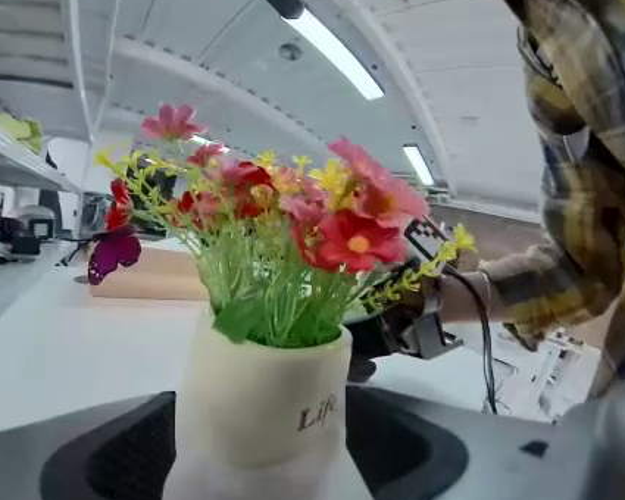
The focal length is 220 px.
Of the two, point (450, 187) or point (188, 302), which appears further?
point (450, 187)

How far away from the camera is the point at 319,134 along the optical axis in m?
3.77

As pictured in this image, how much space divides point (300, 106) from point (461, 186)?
3.31 metres

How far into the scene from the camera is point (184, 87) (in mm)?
2616

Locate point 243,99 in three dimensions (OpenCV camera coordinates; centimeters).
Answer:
(-84.3, -210.6, 274.0)

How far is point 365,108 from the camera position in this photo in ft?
9.31

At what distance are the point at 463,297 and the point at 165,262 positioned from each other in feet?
1.36

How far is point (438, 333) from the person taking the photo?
243 mm

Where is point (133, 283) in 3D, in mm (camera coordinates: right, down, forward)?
(-265, 42, 261)

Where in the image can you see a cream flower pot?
[266,409]

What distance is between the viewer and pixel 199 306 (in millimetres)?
317

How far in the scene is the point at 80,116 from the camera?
0.76m

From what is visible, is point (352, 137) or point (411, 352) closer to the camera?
point (411, 352)

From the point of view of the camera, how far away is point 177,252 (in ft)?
1.01

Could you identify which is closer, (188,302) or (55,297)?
(55,297)

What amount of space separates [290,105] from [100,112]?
2.46m

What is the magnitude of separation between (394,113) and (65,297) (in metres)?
3.51

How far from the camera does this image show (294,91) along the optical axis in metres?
2.73
